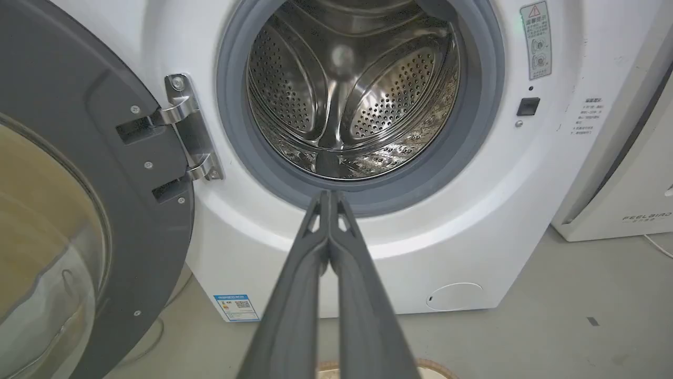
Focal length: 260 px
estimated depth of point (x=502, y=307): 58 centimeters
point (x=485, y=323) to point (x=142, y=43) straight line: 76 centimeters
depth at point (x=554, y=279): 63 centimeters
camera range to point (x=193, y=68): 28 centimeters
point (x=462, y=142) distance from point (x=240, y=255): 38 centimeters
